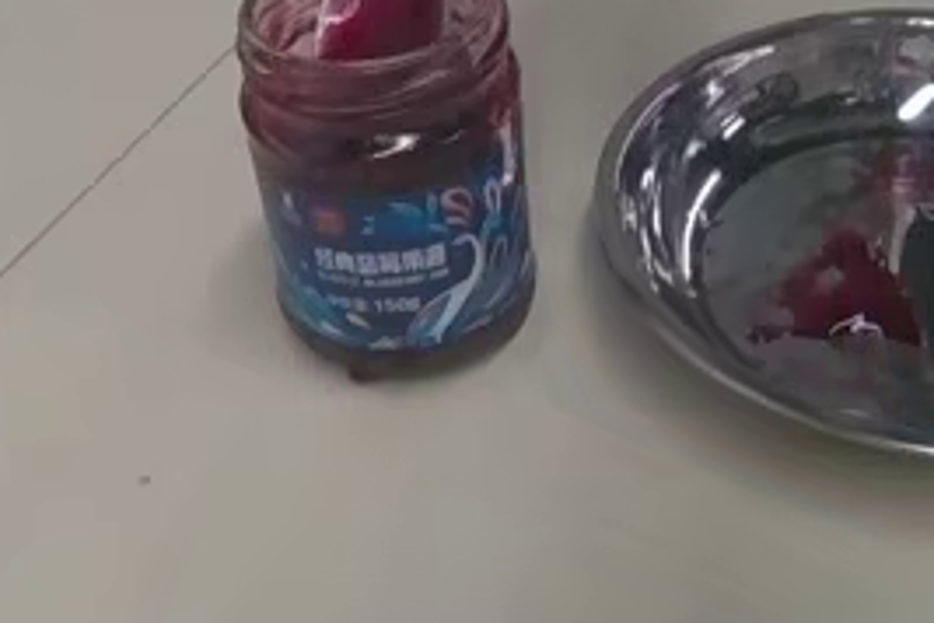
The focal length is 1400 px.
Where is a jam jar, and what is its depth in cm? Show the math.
Pixel: (393, 180)
Opposite edges: (257, 167), (518, 147)
Apparent size = sqrt((518 - 257)**2 + (167 - 147)**2) = 262 px
Actual size ~ 5.1 cm
Depth = focal length * actual size / apparent size = 1400 * 5.1 / 262 = 27.3 cm
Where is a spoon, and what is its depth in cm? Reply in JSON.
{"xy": [383, 5], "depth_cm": 26.1}
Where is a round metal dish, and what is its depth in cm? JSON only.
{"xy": [764, 180], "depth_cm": 31.2}
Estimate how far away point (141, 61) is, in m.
0.409
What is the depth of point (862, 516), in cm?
24.8
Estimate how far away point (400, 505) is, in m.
0.267
